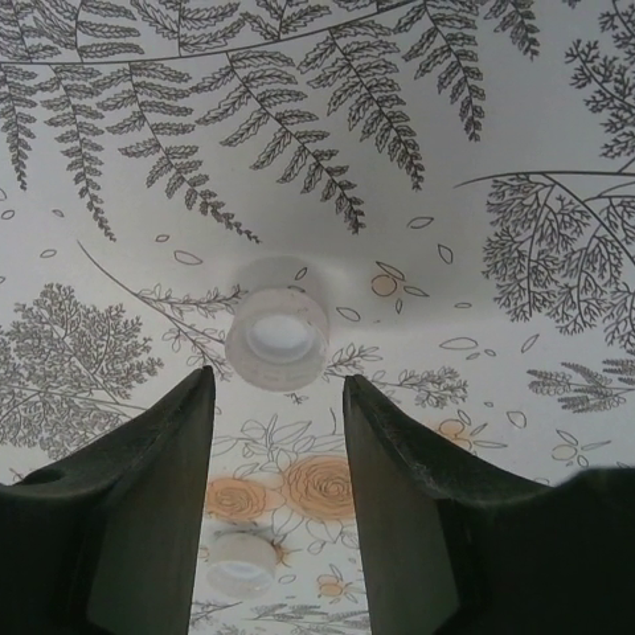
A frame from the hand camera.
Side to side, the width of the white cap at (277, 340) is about 3.0 cm.
